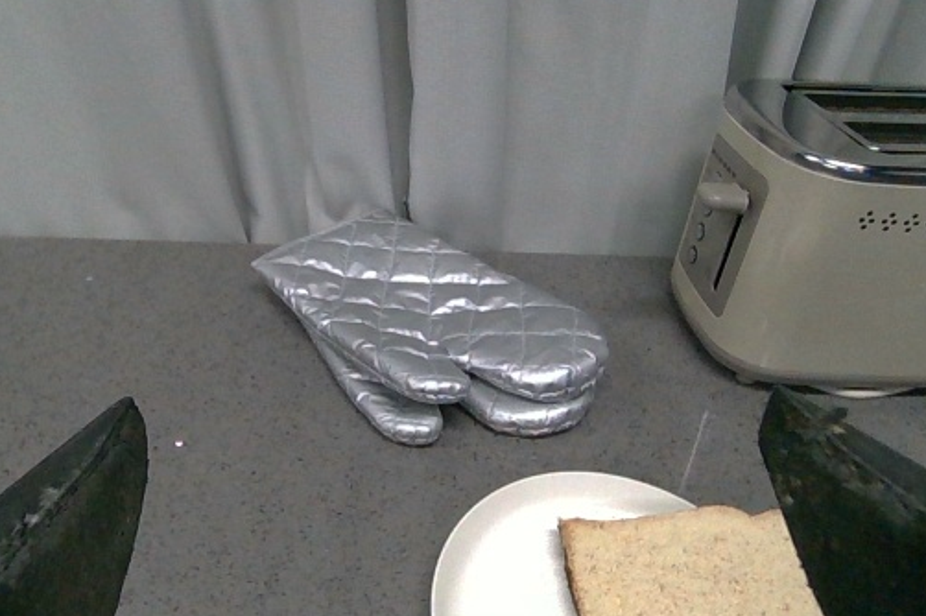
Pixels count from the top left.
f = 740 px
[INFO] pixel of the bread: (698,611)
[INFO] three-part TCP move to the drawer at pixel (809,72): Not visible
